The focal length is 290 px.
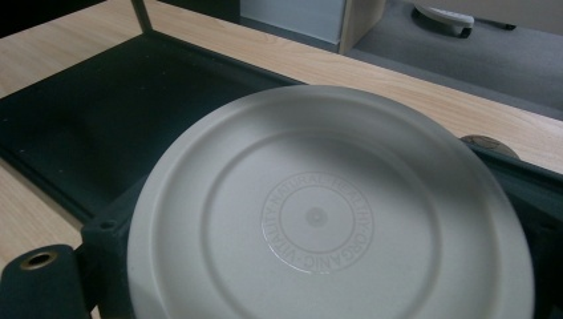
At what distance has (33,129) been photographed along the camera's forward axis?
23.5 cm

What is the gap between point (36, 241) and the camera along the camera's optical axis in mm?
184

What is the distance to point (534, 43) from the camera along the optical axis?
1.621 metres

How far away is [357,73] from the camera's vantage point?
1.044ft

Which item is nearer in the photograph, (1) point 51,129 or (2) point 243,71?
(1) point 51,129

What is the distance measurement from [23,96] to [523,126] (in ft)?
1.512

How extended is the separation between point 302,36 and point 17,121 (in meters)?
1.469

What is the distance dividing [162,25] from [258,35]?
5.29 inches

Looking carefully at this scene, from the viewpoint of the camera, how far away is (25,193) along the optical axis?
0.681 feet

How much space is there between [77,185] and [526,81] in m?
1.833

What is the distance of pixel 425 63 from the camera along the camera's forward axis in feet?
4.899

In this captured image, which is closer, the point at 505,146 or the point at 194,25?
the point at 505,146

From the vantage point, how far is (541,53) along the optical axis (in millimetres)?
1547

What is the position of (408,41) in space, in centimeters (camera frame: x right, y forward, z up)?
(72.4, 163.2, 66.6)

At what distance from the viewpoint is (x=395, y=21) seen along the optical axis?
179.0 cm

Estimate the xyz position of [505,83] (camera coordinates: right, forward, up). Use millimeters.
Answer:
(1084, 1383, 367)

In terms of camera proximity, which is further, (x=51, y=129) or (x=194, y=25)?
(x=194, y=25)
